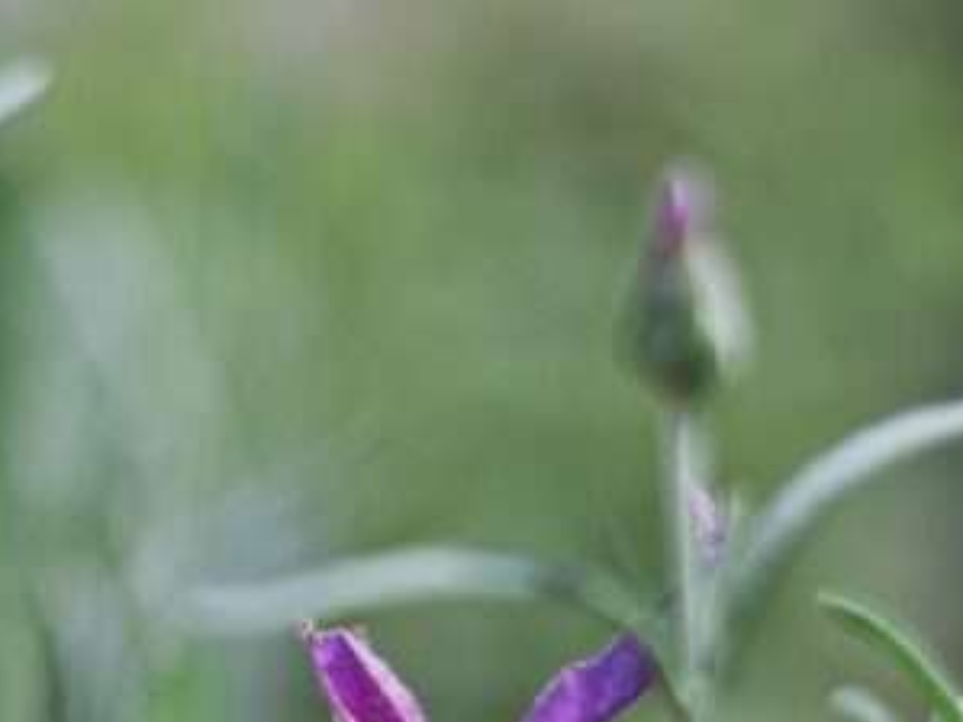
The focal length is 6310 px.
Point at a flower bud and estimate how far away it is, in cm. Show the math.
Location: (684, 301)
Endpoints: (681, 172), (690, 407)
Span in pixels = √((690 − 681)² + (407 − 172)²) = 235 px
Physical span ≈ 1.4 cm
Distance from the camera = focal length × physical span ÷ span in pixels = 6310 × 1.4 ÷ 235 = 37.6 cm
